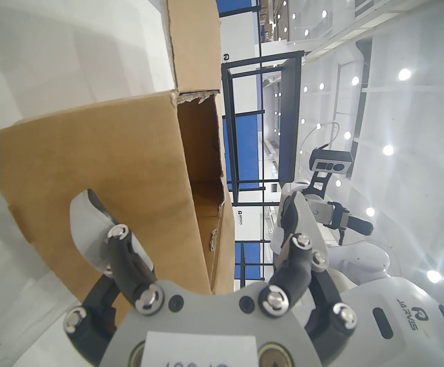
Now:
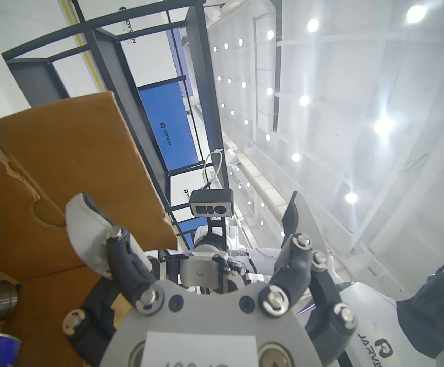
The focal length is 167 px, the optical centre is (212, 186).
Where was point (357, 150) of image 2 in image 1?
out of view
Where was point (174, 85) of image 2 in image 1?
[251, 117]
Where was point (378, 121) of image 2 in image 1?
out of view
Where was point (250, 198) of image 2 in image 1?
hidden
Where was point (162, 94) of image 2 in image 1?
[241, 123]
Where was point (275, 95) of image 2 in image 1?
[354, 140]
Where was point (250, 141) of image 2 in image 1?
hidden
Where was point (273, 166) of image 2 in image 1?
hidden
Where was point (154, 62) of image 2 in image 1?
[241, 98]
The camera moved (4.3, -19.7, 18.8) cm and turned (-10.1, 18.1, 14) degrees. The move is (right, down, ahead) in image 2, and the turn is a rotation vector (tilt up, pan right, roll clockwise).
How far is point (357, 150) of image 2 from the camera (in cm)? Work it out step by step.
Same point in image 1: out of view, so can't triangulate
Estimated depth: about 408.5 cm
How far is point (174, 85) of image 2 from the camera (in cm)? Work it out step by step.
Same point in image 1: (251, 117)
Lens distortion: small
Without the rotation = (251, 117) rotated by (10.1, -18.1, -14) degrees = (176, 79)
Shift in y = 79 - 85 = -6 px, too small to triangulate
Estimated depth: about 239.6 cm
